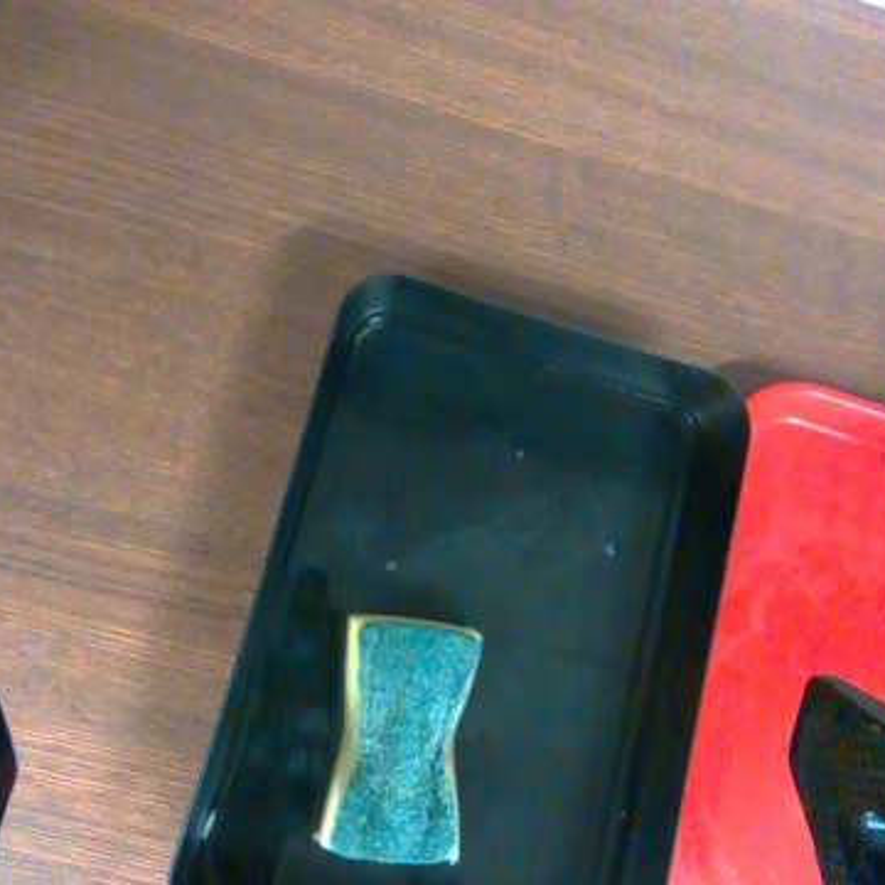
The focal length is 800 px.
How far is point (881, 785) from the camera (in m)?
0.079
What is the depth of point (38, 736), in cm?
32.5
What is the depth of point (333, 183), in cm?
38.8
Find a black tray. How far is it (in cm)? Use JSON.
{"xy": [512, 495], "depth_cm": 36.7}
